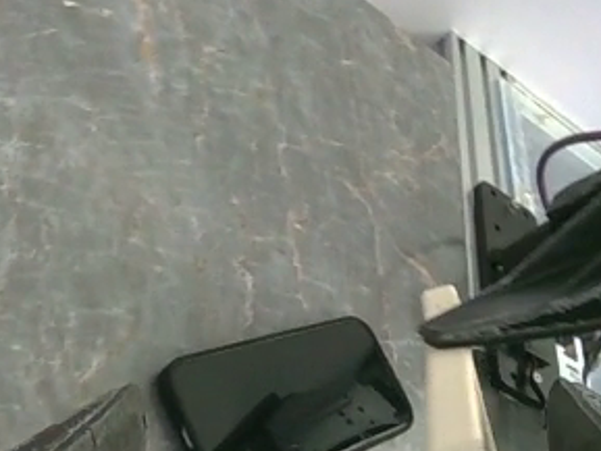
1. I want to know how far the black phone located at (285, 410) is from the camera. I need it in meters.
0.411 meters
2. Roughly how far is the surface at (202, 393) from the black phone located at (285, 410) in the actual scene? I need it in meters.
0.048 meters
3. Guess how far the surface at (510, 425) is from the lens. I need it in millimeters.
531 millimeters
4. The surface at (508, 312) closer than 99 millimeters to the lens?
Nope
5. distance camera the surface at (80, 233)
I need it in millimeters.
409 millimeters
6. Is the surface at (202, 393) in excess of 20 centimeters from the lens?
Yep
